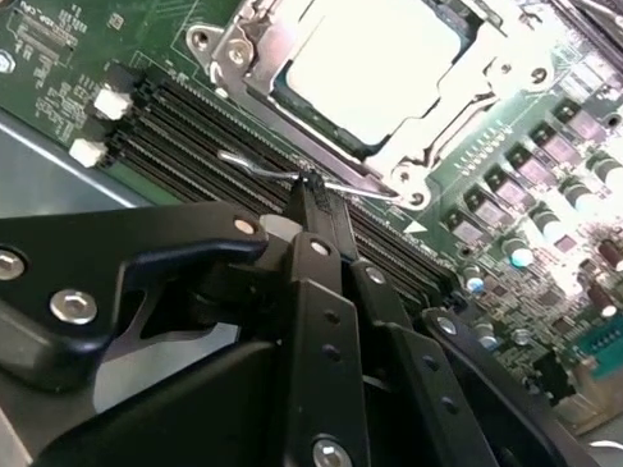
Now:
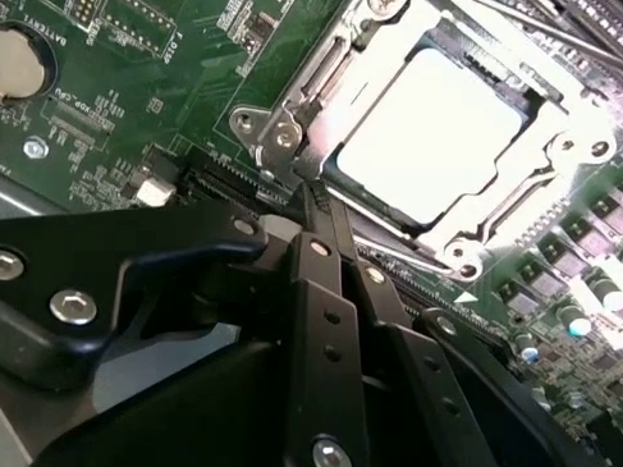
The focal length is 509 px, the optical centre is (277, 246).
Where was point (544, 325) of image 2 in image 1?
[490, 258]
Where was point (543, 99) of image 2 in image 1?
[482, 21]
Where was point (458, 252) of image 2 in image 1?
[404, 176]
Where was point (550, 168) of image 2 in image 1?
[491, 93]
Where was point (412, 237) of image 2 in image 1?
[361, 161]
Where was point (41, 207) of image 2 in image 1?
[9, 123]
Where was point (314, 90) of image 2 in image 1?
[264, 5]
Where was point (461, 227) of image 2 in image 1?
[406, 151]
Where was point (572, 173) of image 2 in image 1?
[512, 99]
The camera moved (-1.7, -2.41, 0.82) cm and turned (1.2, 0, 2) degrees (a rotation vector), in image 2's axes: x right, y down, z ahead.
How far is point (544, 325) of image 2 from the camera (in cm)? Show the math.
Match in image 1: (490, 258)
Lens distortion: small
Corrected for the turn = (490, 258) rotated by (-1.2, 0, -2) degrees = (491, 261)
Shift in y = 261 − 325 = -64 px
Pixels from centre = 261 − 246 = 15 px
Depth = (focal length × move down − pixels from centre × move ahead) / shift = (509 × (-2.41) − 15 × 0.82) / (-64) = (-1226.69 − 12.3) / (-64) = -1238.99 / (-64) = 19.4 cm
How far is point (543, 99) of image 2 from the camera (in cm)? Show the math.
Match in image 1: (482, 21)
Lens distortion: small
Corrected for the turn = (482, 21) rotated by (-1.2, 0, -2) degrees = (472, 27)
Shift in y = 27 − 99 = -72 px
Pixels from centre = 27 − 246 = -219 px
Depth = (focal length × move down − pixels from centre × move ahead) / shift = (509 × (-2.41) − (-219) × 0.82) / (-72) = (-1226.69 − (-179.58)) / (-72) = -1047.11 / (-72) = 14.5 cm
